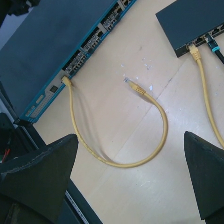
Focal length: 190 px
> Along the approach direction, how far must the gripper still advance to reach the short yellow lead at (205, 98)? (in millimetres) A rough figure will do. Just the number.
115
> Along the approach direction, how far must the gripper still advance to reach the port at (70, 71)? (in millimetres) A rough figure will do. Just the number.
259
